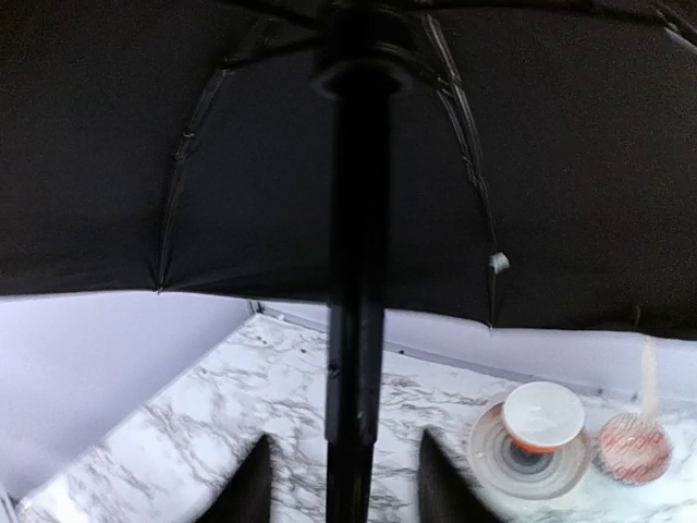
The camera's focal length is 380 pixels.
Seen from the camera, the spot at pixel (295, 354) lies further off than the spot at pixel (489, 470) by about 30.0 cm.
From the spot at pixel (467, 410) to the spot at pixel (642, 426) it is 28.4 cm.
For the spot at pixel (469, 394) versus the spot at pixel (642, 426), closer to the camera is the spot at pixel (642, 426).
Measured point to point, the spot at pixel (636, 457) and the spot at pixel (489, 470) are 22.7 cm apart.
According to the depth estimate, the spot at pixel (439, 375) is 62.6 cm from the camera.
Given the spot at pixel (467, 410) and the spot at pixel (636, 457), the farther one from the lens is the spot at pixel (467, 410).
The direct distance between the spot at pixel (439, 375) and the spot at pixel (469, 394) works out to 7.0 cm.
